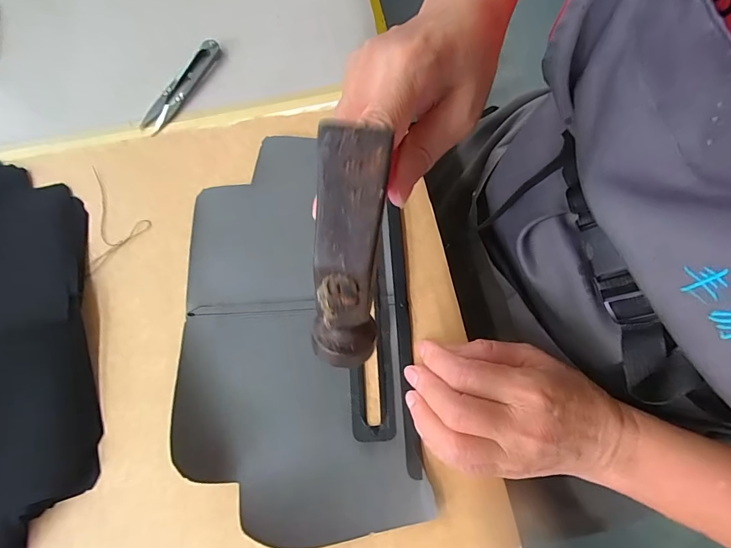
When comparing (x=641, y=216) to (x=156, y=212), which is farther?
(x=156, y=212)

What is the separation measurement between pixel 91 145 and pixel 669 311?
0.425 m

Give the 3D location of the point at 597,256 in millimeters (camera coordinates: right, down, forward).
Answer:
(153, -12, 258)

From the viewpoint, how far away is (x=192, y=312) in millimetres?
289

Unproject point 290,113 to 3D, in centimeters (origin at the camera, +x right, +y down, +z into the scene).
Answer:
(-6.6, -14.1, 34.2)

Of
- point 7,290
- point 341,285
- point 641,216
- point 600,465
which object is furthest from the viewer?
point 7,290

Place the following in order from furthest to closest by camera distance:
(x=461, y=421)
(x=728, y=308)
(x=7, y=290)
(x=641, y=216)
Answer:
(x=7, y=290), (x=461, y=421), (x=641, y=216), (x=728, y=308)

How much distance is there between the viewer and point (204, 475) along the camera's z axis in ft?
0.844

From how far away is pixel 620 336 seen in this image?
0.854 ft

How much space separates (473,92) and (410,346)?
166 mm

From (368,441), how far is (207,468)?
10.9cm

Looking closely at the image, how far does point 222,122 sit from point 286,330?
7.57 inches

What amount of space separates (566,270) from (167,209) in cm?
30.6

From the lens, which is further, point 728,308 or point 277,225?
point 277,225

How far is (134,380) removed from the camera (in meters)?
0.276

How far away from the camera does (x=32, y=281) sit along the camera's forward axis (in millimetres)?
285

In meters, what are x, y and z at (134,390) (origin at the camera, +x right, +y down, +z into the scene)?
(-0.162, 0.082, 0.275)

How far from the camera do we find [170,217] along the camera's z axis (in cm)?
31.4

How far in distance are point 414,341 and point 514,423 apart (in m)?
0.083

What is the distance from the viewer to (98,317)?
287 millimetres

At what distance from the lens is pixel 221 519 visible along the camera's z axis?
250 mm

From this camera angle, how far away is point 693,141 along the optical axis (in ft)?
0.488

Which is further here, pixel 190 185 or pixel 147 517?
pixel 190 185
